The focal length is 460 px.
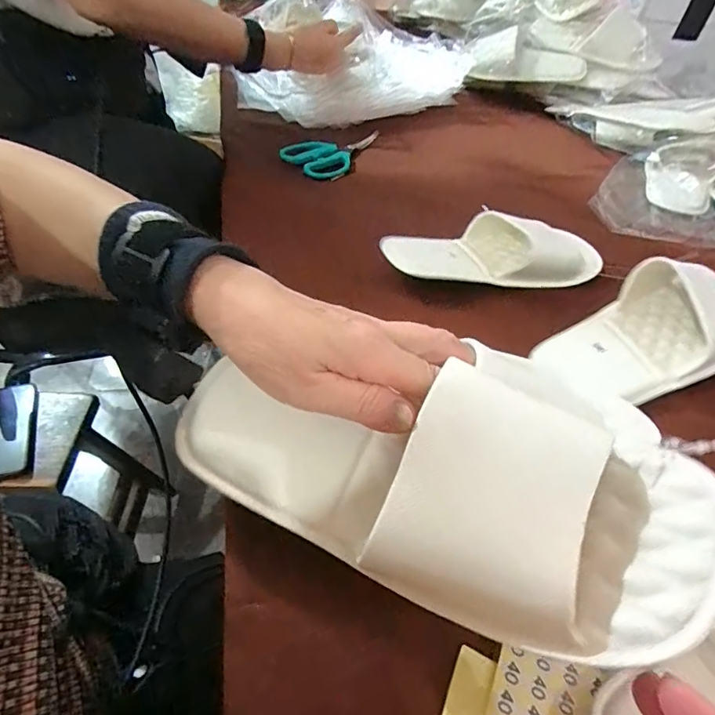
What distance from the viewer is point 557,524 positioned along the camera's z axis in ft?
0.652

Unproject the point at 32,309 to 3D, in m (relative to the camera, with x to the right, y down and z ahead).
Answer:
(-0.619, -0.092, 0.886)

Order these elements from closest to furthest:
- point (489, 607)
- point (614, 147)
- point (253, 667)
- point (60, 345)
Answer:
point (489, 607), point (253, 667), point (614, 147), point (60, 345)

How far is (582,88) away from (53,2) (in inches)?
31.60

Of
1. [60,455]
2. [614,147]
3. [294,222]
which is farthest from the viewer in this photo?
[614,147]

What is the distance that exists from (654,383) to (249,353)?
13.28 inches

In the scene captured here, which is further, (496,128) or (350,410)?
(496,128)

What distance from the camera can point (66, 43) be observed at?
64.8 centimetres

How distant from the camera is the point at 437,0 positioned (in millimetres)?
1057

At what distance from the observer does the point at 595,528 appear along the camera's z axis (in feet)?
0.718

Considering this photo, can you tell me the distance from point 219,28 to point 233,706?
2.342 feet

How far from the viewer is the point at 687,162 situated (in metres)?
0.654

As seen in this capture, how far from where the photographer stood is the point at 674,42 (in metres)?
1.618

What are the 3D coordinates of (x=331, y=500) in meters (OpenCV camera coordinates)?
(-0.014, 0.078, 0.253)

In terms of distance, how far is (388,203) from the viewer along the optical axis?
58.1 centimetres

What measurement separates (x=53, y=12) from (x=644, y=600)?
841 mm

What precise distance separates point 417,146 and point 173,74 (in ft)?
5.999

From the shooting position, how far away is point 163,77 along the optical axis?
6.784ft

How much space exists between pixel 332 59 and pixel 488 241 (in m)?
0.426

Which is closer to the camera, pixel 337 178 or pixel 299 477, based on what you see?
pixel 299 477

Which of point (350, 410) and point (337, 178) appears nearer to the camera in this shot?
point (350, 410)

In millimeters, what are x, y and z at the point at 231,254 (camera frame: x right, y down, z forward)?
(-69, -57, 255)

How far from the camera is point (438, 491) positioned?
0.704 feet
